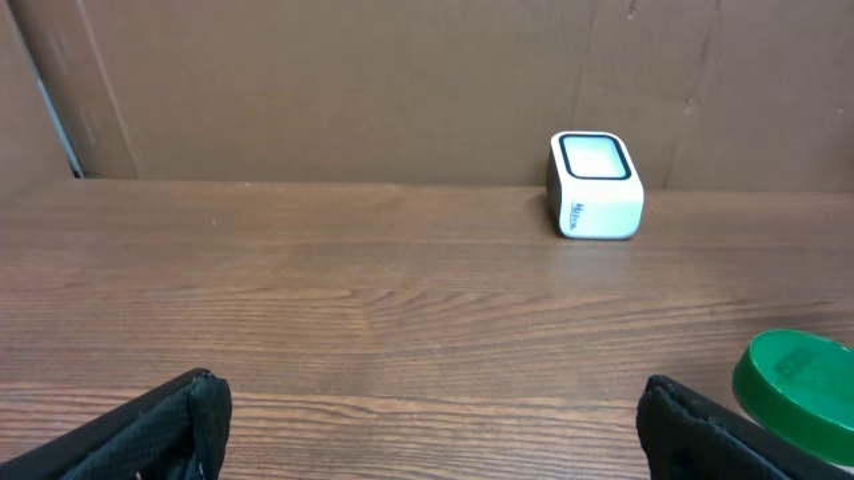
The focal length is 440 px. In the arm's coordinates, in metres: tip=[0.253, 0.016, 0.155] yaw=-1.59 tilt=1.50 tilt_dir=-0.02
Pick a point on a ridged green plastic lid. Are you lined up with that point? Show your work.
Ridged green plastic lid: at (793, 375)
Where the gripper would land if lowered vertically: below the image
Offset right in the image ≈ 0.183 m
Offset up in the image ≈ 0.087 m
Image right, in the arm's axes = (cos(yaw), sin(yaw)) = (cos(-1.59), sin(-1.59)) = (-0.019, -1.000)
Image up, in the arm's axes = (-sin(yaw), cos(yaw)) = (1.000, -0.019)
Move = offset right · image right + offset up · image up = 0.183 · (-0.019, -1.000) + 0.087 · (1.000, -0.019) = (0.084, -0.185) m
Target = tip + move = (0.253, 0.016) + (0.084, -0.185) = (0.337, -0.169) m
Distance to move = √(0.084² + (-0.185)²) = 0.203 m
Lined up (within 0.02 m)? 0.203 ≥ 0.02, so no
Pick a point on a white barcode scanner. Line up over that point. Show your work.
White barcode scanner: at (594, 188)
Where the gripper would land if lowered vertically: below the image
Offset right in the image ≈ 0.183 m
Offset up in the image ≈ 0.372 m
Image right, in the arm's axes = (cos(yaw), sin(yaw)) = (cos(-1.59), sin(-1.59)) = (-0.019, -1.000)
Image up, in the arm's axes = (-sin(yaw), cos(yaw)) = (1.000, -0.019)
Move = offset right · image right + offset up · image up = 0.183 · (-0.019, -1.000) + 0.372 · (1.000, -0.019) = (0.369, -0.190) m
Target = tip + move = (0.253, 0.016) + (0.369, -0.190) = (0.622, -0.174) m
Distance to move = √(0.369² + (-0.190)²) = 0.415 m
Lined up already (within 0.02 m)? 0.415 ≥ 0.02, so no
